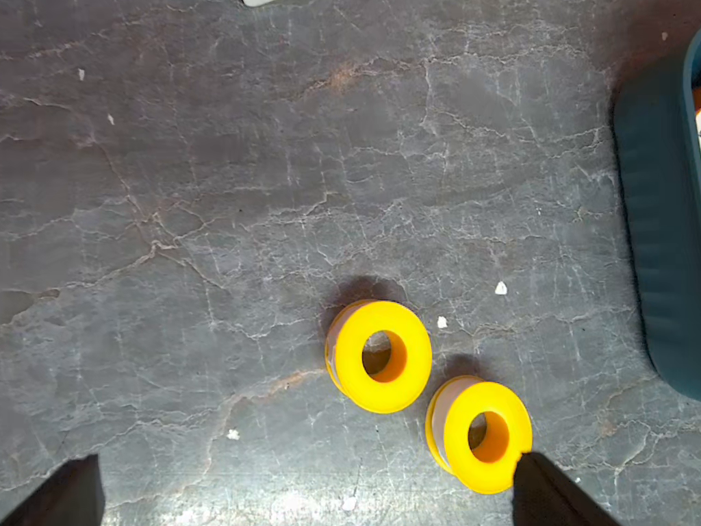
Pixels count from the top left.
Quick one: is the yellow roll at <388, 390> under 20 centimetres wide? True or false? True.
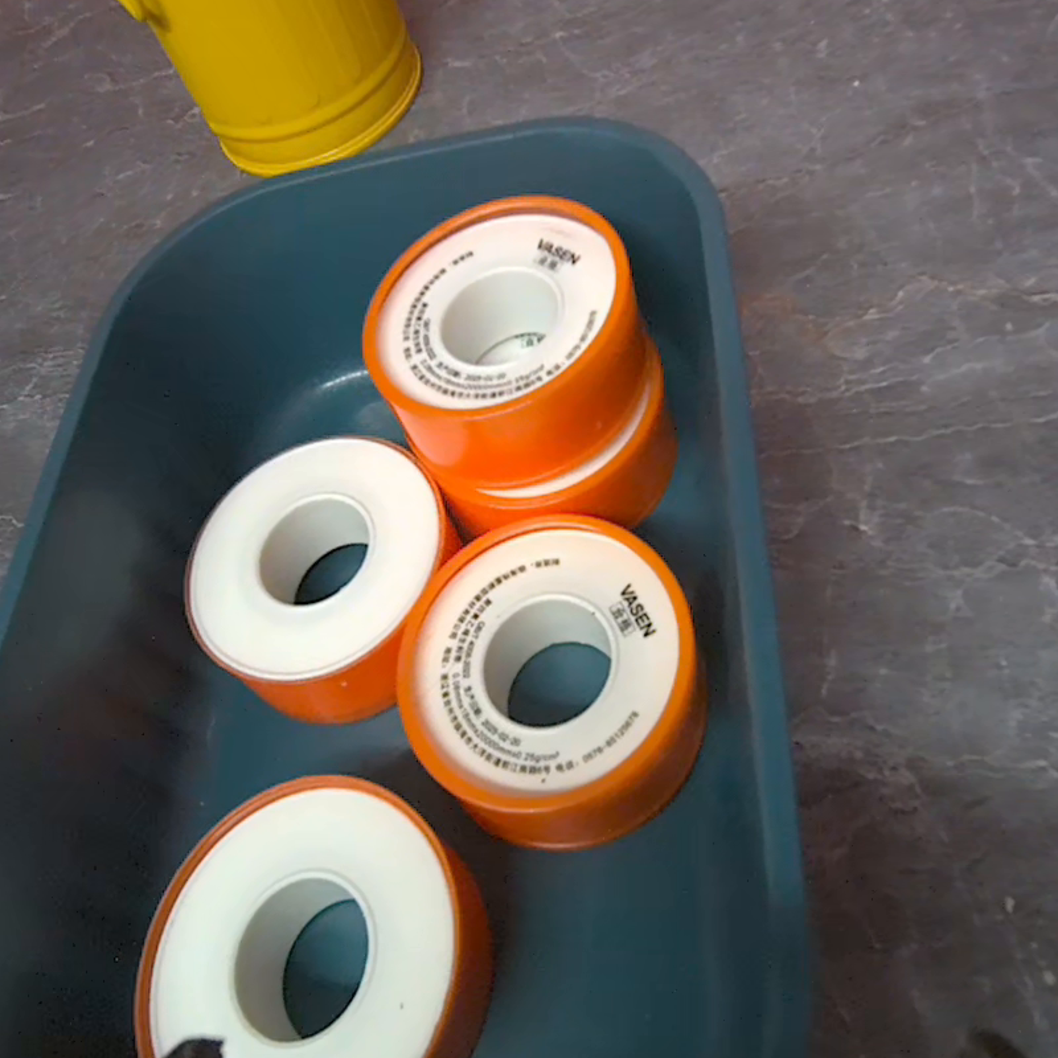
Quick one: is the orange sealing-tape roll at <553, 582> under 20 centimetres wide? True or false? True.
